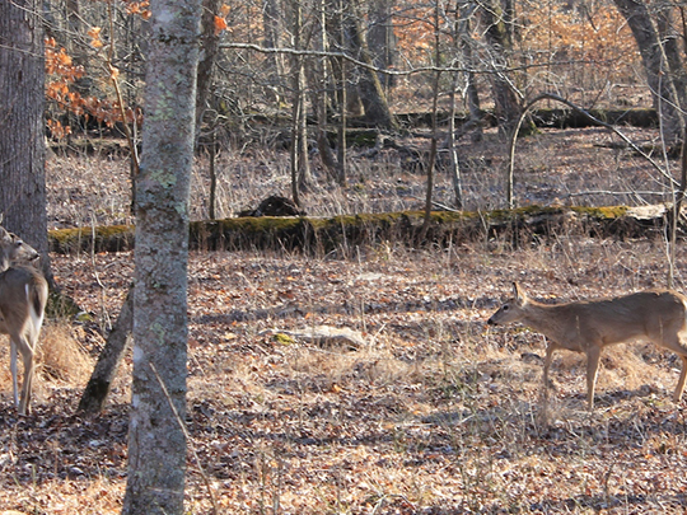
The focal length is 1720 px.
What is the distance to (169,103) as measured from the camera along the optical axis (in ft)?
26.4

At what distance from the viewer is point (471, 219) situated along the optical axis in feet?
86.5

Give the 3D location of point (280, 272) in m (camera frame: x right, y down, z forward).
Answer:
(-0.83, 0.20, 22.80)

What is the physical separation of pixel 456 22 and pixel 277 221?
4.39m

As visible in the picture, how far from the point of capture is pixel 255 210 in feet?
89.5

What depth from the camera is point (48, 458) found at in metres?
11.7

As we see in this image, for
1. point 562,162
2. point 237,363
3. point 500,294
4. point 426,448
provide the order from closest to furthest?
point 426,448 < point 237,363 < point 500,294 < point 562,162

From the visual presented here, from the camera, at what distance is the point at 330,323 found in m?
19.3

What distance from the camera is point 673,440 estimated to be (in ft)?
44.1

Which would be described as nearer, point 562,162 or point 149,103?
point 149,103

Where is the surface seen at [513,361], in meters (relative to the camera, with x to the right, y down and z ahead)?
(1.73, 1.06, 17.50)

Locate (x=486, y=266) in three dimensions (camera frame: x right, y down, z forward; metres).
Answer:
(2.01, 0.13, 24.19)

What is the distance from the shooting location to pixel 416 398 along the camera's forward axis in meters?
15.4

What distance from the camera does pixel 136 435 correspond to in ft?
28.3

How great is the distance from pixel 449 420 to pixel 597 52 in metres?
43.9

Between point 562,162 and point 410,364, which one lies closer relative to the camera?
point 410,364

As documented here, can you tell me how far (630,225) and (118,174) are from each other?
11.9m

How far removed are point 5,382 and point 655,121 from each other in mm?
33524

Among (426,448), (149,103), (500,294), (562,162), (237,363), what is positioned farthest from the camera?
(562,162)

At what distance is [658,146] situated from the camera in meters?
38.4

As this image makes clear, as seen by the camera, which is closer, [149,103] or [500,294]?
[149,103]

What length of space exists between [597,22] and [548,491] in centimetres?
5353

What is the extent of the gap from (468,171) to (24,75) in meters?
21.6
